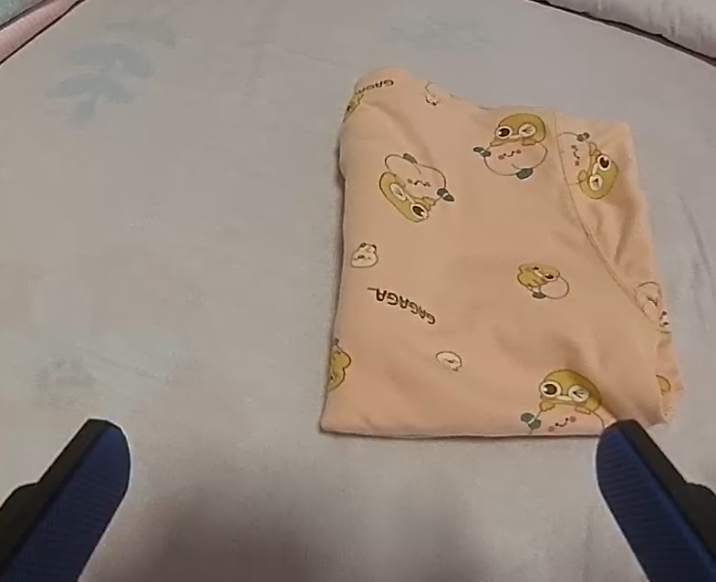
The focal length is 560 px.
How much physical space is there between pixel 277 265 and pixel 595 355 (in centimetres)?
16.7

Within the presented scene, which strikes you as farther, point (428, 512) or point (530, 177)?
point (530, 177)

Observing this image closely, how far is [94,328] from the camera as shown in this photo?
26.0cm

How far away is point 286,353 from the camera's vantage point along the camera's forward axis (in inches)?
10.50

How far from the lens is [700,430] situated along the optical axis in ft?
0.86

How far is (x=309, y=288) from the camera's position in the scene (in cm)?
28.9

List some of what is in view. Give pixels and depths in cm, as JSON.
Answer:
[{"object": "lilac bed", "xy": [5, 309], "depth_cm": 25.7}]

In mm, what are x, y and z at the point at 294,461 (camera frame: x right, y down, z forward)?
(-28, 74, 236)

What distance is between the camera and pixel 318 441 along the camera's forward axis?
24.3 centimetres

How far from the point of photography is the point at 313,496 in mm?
228

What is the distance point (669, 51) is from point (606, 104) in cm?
18.2

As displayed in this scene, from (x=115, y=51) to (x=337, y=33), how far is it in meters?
0.19

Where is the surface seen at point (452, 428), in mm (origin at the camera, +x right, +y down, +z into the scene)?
(41, 60, 239)

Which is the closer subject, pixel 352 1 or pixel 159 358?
pixel 159 358

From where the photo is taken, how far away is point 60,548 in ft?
0.26

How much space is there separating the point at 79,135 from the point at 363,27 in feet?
0.84

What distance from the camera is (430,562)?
215mm
